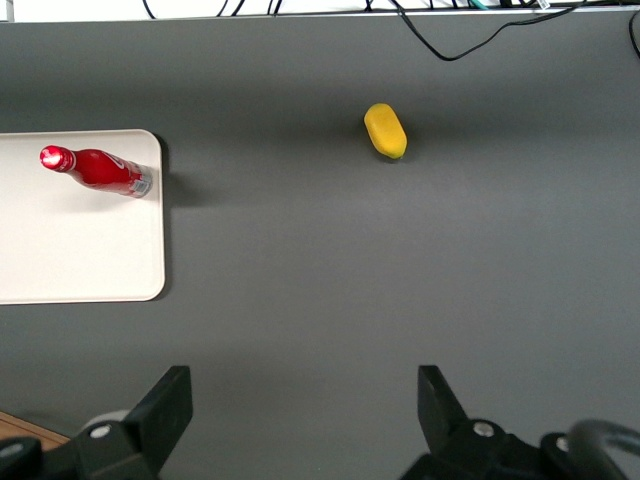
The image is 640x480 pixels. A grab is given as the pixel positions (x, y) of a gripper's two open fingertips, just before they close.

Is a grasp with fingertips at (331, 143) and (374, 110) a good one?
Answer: No

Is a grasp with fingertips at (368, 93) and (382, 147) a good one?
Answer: No

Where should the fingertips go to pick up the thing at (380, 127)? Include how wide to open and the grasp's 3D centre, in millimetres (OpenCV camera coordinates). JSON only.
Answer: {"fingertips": [[357, 146], [411, 125]], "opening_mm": 88, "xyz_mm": [90, -159, 586]}

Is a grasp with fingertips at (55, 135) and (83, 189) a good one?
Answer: Yes

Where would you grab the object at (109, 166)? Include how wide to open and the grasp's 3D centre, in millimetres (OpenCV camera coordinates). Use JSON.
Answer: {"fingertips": [[65, 185], [84, 144]], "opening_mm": 54, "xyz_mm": [-296, -90, 453]}

